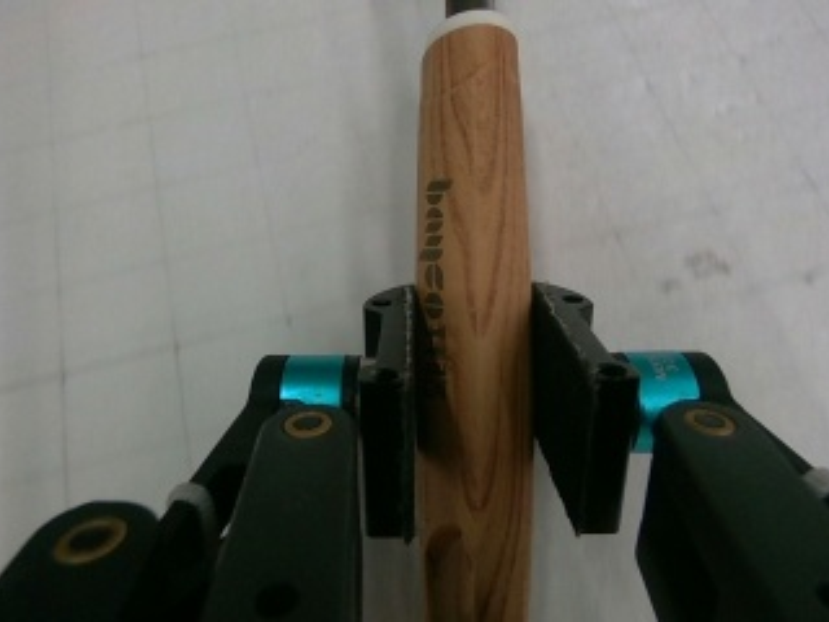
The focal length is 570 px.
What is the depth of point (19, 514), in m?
0.106
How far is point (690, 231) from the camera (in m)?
0.122
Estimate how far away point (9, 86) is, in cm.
14.2
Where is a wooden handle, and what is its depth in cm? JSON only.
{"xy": [472, 218], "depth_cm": 8.8}
